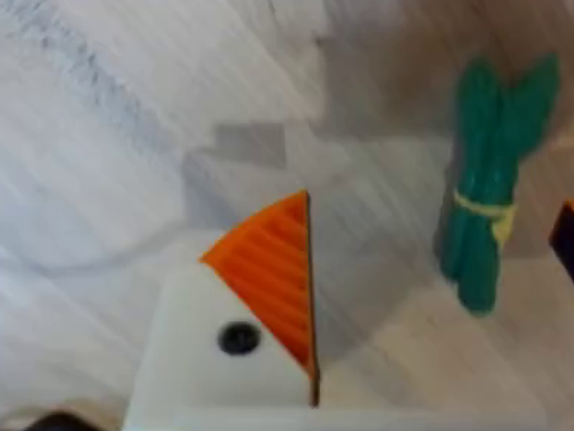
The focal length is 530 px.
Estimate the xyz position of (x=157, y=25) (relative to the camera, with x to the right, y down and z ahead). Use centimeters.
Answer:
(-4.4, -6.5, 18.6)

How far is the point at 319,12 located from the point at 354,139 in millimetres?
47

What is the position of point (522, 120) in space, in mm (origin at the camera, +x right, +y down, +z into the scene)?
(81, -33, 182)

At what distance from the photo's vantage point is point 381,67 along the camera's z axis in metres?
0.193

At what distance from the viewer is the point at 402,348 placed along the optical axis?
0.248 m

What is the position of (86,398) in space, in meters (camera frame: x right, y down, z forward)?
(-0.094, 0.086, 0.251)

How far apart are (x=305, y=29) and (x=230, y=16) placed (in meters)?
0.027

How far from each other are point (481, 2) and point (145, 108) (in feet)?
0.410

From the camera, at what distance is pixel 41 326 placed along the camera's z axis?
0.233m

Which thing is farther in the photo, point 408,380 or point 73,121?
point 408,380

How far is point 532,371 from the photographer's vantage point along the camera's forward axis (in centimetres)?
25.9

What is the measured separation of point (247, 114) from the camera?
19.9cm

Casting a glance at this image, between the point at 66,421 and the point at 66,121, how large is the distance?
14.9 centimetres

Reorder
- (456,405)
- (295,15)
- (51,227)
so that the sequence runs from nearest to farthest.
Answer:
(295,15), (51,227), (456,405)

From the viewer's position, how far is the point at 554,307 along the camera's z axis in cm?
24.3

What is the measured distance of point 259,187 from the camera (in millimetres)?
211

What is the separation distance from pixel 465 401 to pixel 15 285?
0.218 m

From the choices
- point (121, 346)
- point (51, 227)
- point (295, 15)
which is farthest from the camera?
point (121, 346)

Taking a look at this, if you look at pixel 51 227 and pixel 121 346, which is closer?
pixel 51 227

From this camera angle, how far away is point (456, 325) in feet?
0.801

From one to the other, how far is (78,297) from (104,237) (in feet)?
0.105

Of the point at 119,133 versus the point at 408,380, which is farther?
the point at 408,380

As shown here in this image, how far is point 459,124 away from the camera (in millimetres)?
194
